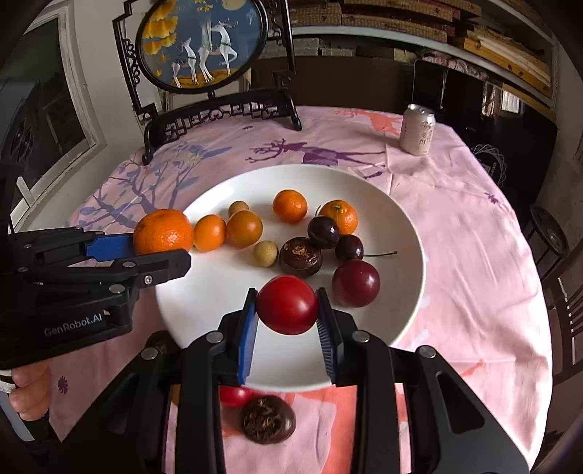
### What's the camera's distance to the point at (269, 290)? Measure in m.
Depth: 0.110 metres.

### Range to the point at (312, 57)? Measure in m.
Roughly 0.840 metres from the viewpoint.

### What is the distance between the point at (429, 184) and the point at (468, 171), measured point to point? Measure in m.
About 0.131 metres.

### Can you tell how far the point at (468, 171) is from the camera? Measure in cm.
Around 30.3 centimetres.

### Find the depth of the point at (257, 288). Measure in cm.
Approximately 20.1 centimetres.

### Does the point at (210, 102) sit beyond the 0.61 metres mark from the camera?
No

